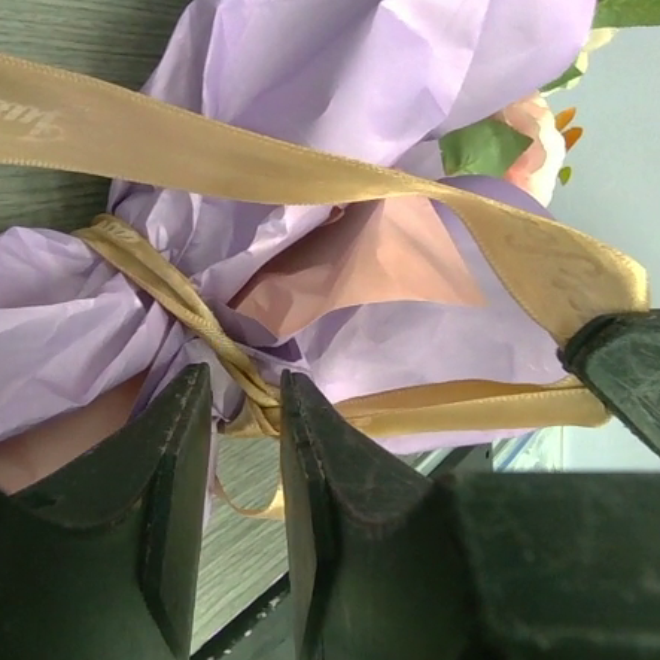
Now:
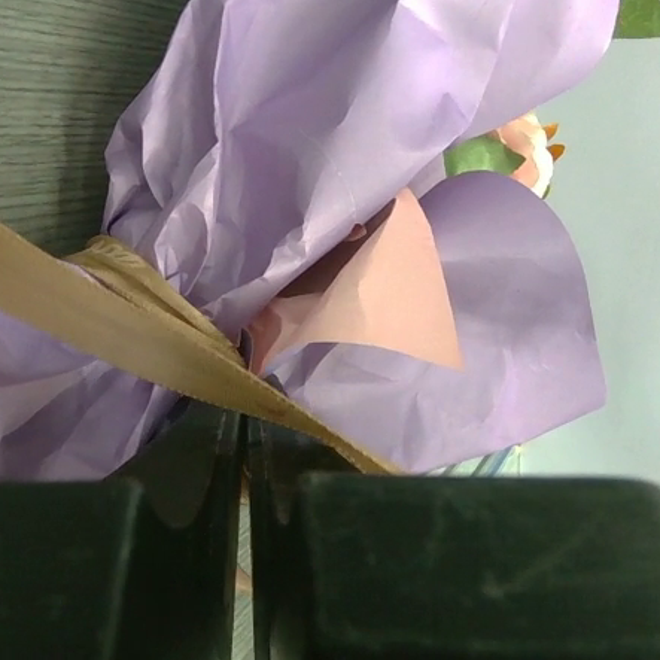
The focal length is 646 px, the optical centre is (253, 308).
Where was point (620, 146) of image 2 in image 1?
out of view
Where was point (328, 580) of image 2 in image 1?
on the gripper
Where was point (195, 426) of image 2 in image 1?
on the gripper
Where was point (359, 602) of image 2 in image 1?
on the gripper
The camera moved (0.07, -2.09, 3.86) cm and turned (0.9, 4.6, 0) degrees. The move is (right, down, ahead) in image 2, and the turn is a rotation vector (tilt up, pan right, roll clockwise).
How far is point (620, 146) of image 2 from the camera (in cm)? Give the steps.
Match in image 1: out of view, so can't triangulate
Depth: about 48.8 cm
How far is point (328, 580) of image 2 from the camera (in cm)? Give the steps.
Match in image 1: it moves with the camera, so can't triangulate
Depth: about 3.2 cm
